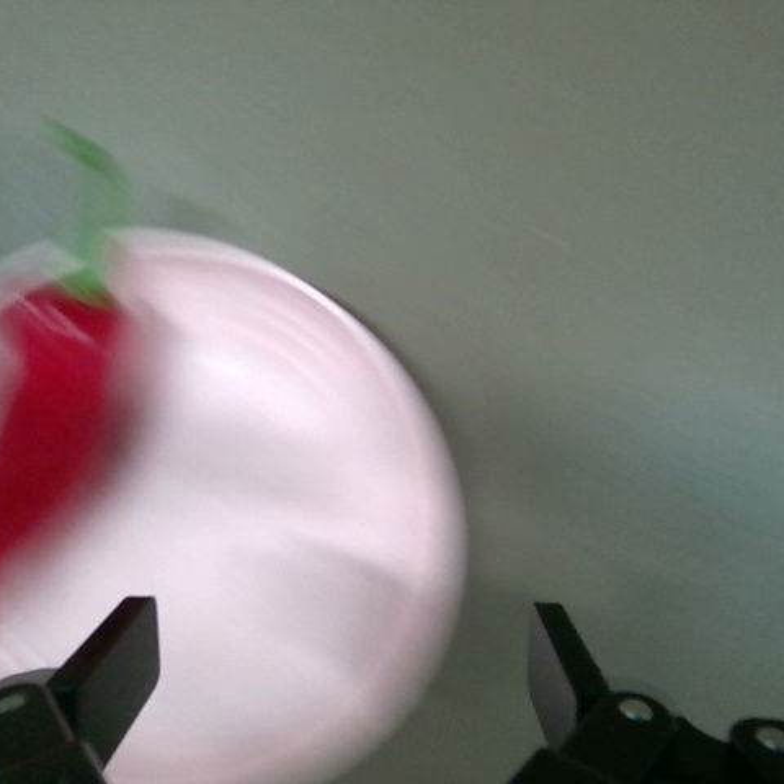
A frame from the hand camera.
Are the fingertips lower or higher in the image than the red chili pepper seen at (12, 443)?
Lower
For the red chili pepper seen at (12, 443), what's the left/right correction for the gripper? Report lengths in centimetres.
11.2 centimetres to the left
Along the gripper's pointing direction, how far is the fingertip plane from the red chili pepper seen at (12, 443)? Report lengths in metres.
Around 0.046 metres
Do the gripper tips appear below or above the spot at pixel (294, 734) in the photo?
Above
